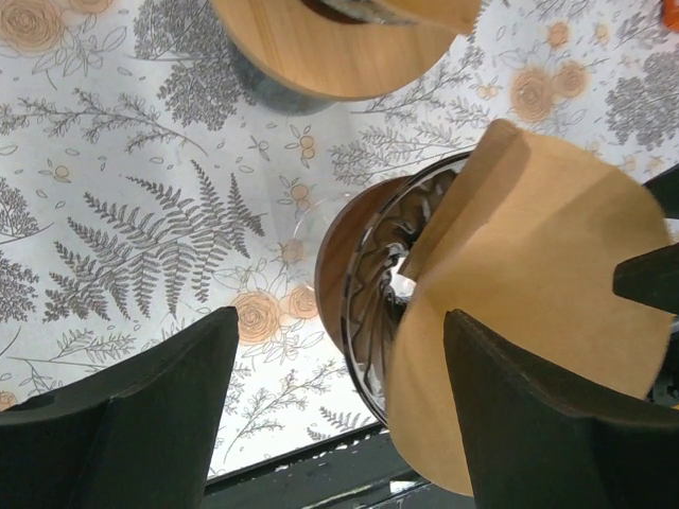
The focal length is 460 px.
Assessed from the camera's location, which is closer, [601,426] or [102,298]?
[601,426]

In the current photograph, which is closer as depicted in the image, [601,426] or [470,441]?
[601,426]

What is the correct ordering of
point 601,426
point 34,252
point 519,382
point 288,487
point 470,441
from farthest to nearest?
1. point 288,487
2. point 34,252
3. point 470,441
4. point 519,382
5. point 601,426

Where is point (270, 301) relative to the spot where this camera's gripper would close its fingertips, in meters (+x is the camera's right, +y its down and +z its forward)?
(-0.052, 0.015, 0.192)

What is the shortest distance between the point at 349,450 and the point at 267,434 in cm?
7.0

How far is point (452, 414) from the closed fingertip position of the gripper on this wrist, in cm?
4.9

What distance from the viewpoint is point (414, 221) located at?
0.165 m

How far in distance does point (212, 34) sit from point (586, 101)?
312mm

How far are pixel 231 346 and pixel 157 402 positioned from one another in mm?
58

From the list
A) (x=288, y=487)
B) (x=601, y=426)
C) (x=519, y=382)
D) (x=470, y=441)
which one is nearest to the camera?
(x=601, y=426)

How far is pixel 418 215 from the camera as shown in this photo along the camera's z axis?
0.540ft

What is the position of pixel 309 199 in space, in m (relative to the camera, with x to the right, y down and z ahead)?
(-0.022, -0.040, 0.340)

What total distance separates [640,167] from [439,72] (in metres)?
0.218

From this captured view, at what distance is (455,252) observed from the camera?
0.453ft

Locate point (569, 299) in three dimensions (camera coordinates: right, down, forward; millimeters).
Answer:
(74, 15, 144)

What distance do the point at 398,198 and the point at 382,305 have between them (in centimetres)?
3.8

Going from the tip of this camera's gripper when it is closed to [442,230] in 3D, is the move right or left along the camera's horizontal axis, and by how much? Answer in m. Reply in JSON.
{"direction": "right", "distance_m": 0.033}

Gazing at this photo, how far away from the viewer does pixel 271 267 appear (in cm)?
33.8

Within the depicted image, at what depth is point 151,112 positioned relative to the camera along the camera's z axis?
0.307 meters

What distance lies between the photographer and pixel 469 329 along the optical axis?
122 mm

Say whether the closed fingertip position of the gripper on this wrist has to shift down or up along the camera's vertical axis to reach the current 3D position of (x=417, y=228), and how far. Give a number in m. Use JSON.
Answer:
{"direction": "up", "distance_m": 0.030}

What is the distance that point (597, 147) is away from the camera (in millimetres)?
399

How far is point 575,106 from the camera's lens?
38.9 cm

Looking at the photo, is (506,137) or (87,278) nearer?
(506,137)

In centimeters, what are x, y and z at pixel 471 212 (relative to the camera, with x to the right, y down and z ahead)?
(4.0, -1.3, 13.8)

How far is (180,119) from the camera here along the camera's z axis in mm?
312

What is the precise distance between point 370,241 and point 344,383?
0.231 m
